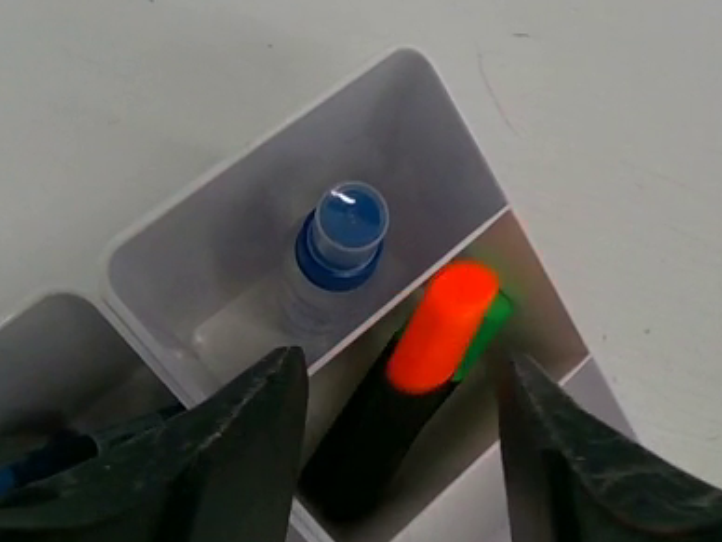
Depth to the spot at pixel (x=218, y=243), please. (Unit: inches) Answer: 8.2 inches
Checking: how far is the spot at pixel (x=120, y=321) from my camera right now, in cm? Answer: 16.5 centimetres
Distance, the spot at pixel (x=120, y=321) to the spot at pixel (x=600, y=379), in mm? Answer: 138 millimetres
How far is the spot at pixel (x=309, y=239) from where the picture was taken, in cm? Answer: 19.1 centimetres
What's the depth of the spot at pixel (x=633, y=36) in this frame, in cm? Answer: 33.9 centimetres
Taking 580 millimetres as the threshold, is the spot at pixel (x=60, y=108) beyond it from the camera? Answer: no
